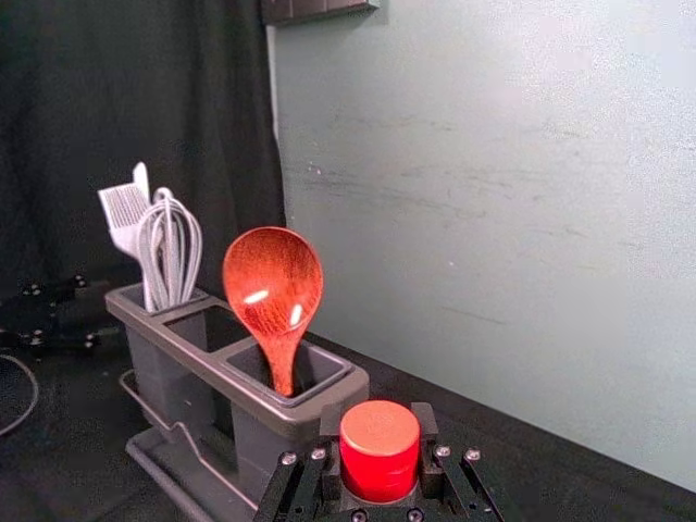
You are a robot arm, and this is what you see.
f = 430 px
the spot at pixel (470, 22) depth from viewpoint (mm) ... 650
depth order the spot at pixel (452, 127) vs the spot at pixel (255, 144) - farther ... spot at pixel (255, 144)
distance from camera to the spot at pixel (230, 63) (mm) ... 871
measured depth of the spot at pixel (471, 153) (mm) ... 705
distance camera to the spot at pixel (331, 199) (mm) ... 920
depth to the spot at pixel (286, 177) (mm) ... 990
